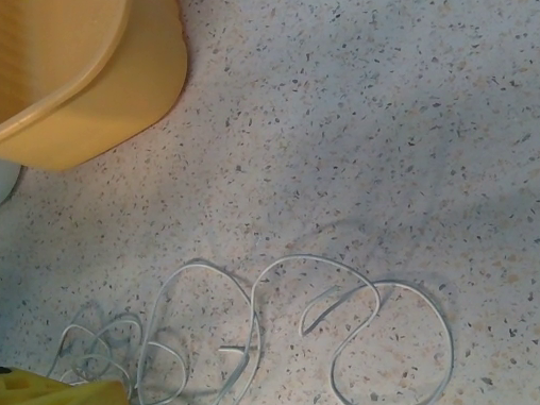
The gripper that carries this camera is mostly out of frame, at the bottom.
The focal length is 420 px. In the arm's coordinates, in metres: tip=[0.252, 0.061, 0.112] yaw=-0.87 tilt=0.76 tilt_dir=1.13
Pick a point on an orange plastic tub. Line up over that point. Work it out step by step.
Orange plastic tub: at (86, 86)
Where the gripper would land: (416, 370)
Offset right in the image ≈ -0.147 m
Offset up in the image ≈ 0.138 m
Image right, in the arm's axes = (cos(yaw), sin(yaw)) = (cos(-0.87), sin(-0.87)) = (0.645, -0.764)
Image up, in the arm's axes = (-sin(yaw), cos(yaw)) = (0.764, 0.645)
Move = offset right × image right + offset up × image up = -0.147 × (0.645, -0.764) + 0.138 × (0.764, 0.645) = (0.011, 0.201) m
New position = tip + move = (0.252, 0.061) + (0.011, 0.201) = (0.263, 0.262) m
Distance to move = √(0.011² + 0.201²) = 0.201 m
Already lined up (within 0.02 m)? 0.201 ≥ 0.02, so no
